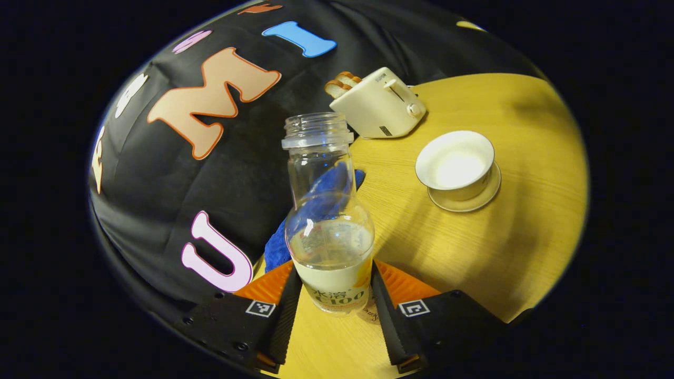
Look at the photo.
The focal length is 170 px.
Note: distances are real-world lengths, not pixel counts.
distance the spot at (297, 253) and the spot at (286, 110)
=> approximately 444 mm
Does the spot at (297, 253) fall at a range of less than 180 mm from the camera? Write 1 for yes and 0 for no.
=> 1
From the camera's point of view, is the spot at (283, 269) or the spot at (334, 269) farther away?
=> the spot at (283, 269)
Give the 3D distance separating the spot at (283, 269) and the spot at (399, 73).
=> approximately 646 mm
